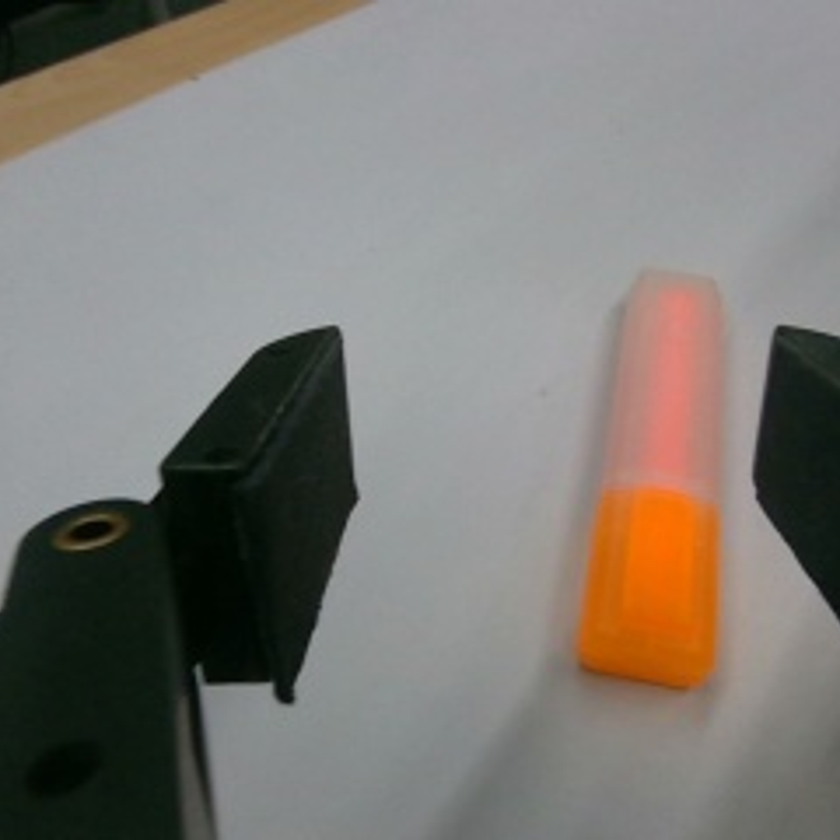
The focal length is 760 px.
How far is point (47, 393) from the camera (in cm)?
19.8
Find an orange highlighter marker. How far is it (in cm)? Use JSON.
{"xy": [645, 638], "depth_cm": 14.3}
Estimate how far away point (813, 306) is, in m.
0.23
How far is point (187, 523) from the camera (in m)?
0.07
